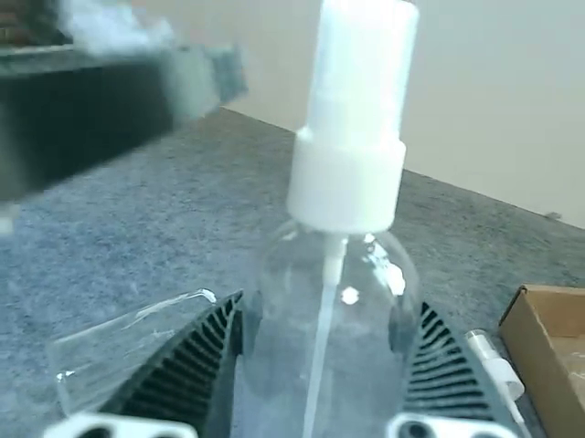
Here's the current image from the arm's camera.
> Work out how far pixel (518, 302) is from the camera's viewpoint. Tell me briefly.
10.2 in or so.
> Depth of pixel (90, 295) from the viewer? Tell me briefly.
10.7 in.
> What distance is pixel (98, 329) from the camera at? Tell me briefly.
Around 9.8 in.
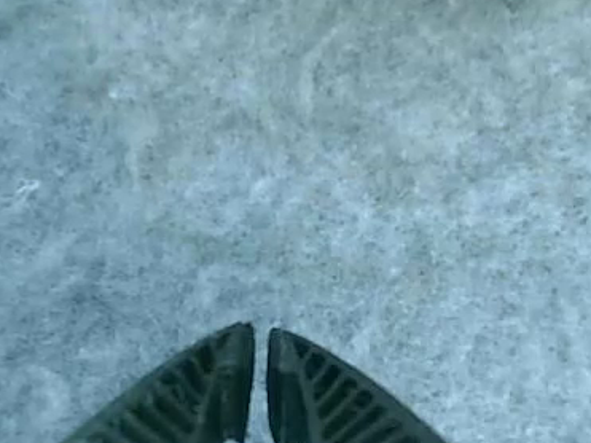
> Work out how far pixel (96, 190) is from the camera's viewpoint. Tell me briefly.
5.8 in or so.
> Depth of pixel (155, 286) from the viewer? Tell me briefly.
5.6 in.
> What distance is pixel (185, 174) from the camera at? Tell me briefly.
Around 5.7 in.
